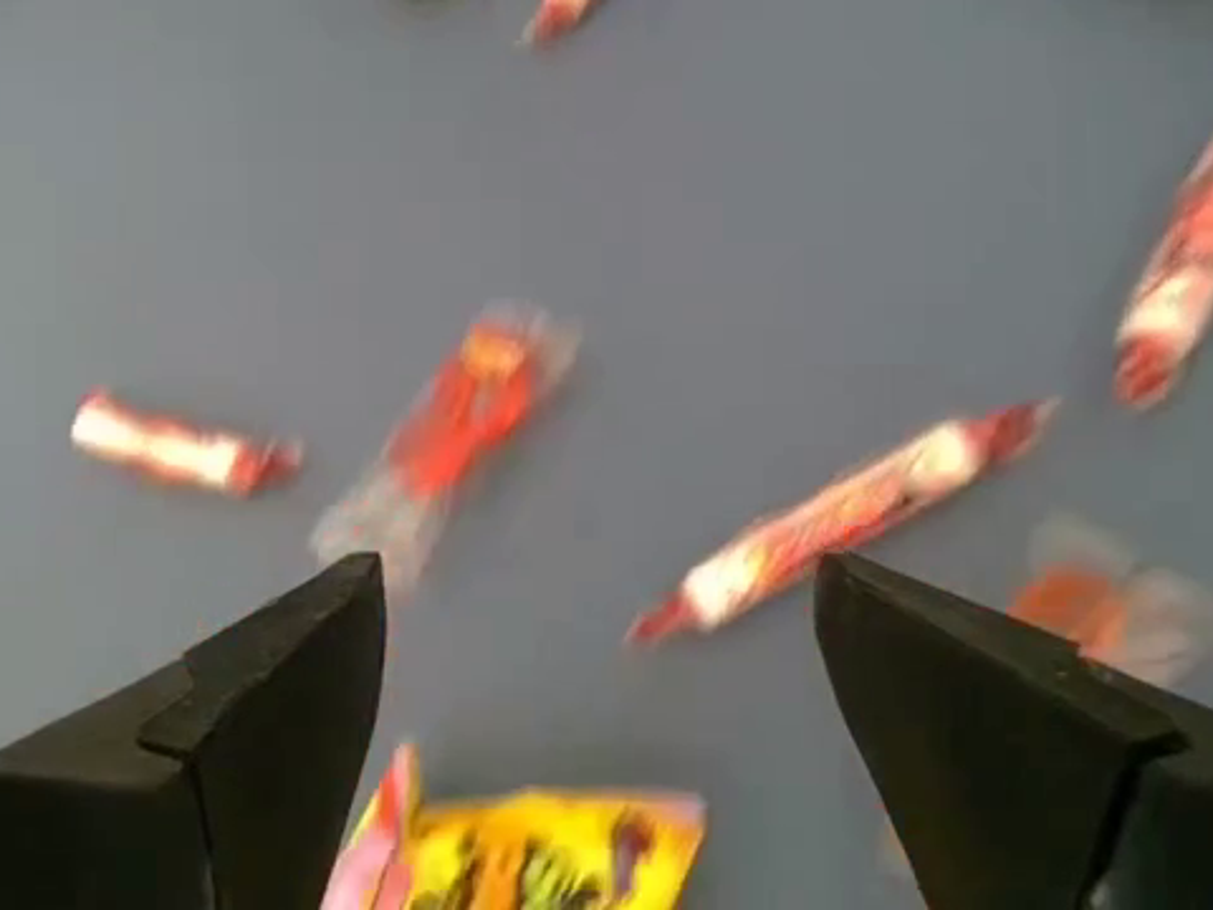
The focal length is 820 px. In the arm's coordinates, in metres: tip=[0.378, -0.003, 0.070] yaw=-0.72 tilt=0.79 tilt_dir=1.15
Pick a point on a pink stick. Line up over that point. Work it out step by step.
Pink stick: at (840, 516)
Where the gripper would land: (671, 679)
Error right in the image ≈ 0.037 m
Error up in the image ≈ 0.029 m
Image right, in the arm's axes = (cos(yaw), sin(yaw)) = (cos(-0.72), sin(-0.72)) = (0.752, -0.659)
Image up, in the arm's axes = (-sin(yaw), cos(yaw)) = (0.659, 0.752)
Move = error right × image right + error up × image up = 0.037 × (0.752, -0.659) + 0.029 × (0.659, 0.752) = (0.047, -0.003) m
New position = tip + move = (0.378, -0.003) + (0.047, -0.003) = (0.425, -0.006) m
Length of the move = √(0.047² + (-0.003)²) = 0.047 m
Lined up before moving (within 0.02 m)? 0.047 ≥ 0.02, so no
